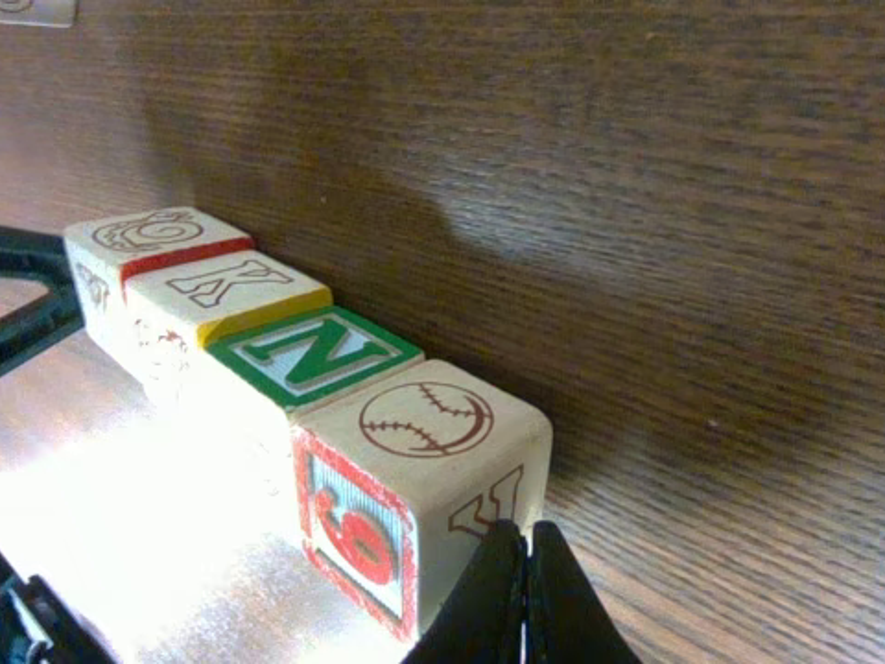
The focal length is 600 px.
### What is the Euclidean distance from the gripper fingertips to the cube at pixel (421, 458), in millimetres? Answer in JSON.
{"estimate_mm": 23}

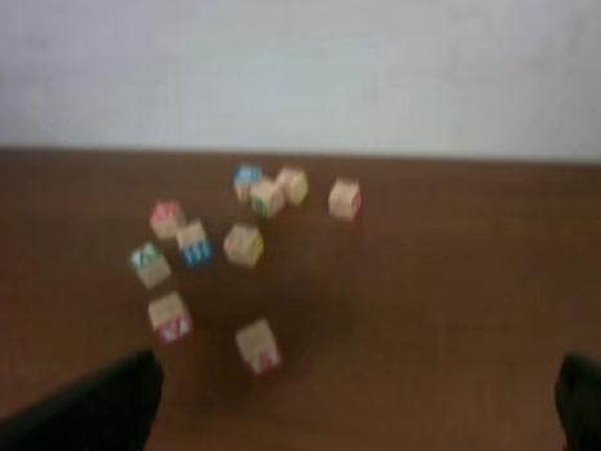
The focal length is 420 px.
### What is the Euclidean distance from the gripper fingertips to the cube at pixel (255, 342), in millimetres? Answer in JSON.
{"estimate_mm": 304}

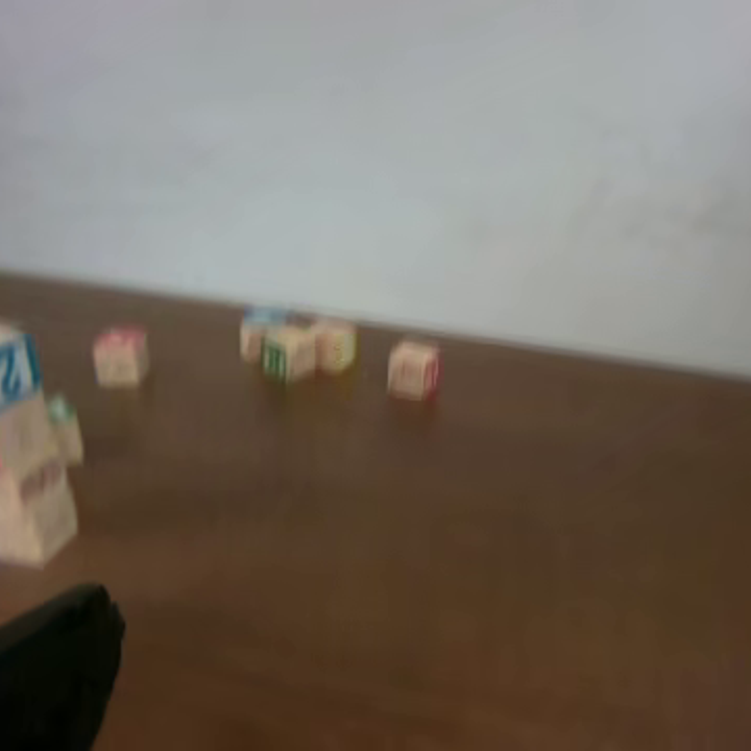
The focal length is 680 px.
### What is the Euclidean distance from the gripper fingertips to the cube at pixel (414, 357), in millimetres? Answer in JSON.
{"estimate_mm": 434}

